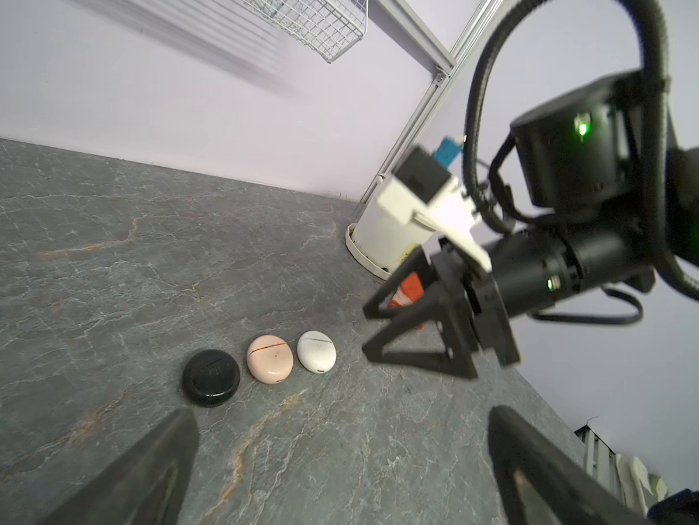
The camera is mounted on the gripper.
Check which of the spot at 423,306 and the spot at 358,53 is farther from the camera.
spot at 358,53

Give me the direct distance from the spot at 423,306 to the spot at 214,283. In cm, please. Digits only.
26.8

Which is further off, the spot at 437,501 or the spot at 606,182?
spot at 437,501

